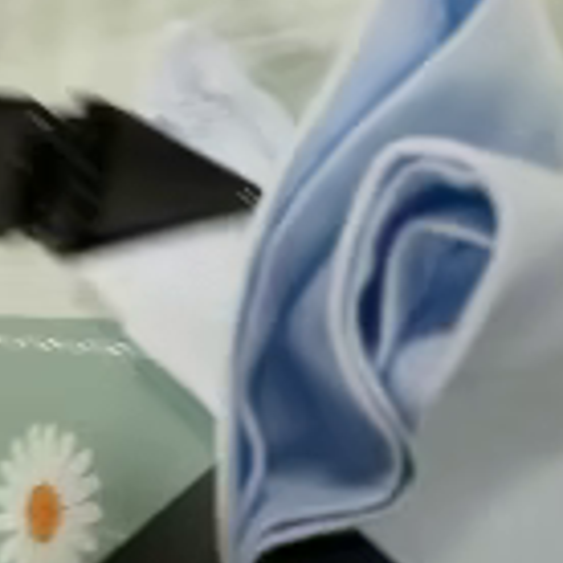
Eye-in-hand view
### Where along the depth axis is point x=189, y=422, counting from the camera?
53.6 cm

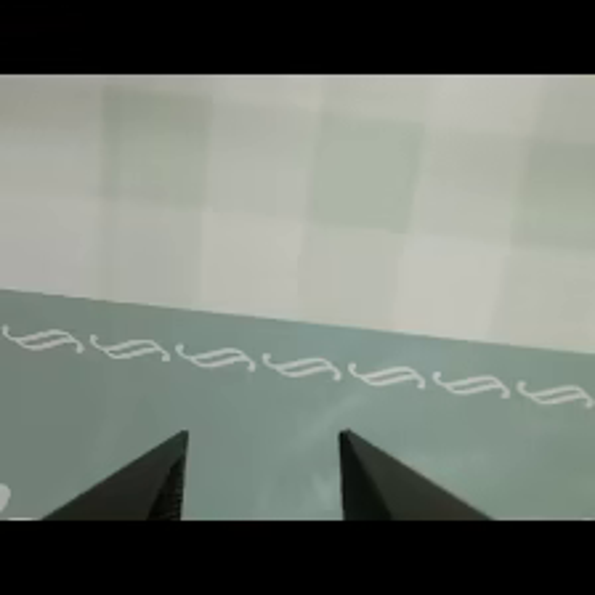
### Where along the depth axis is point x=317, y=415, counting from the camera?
27.5 cm

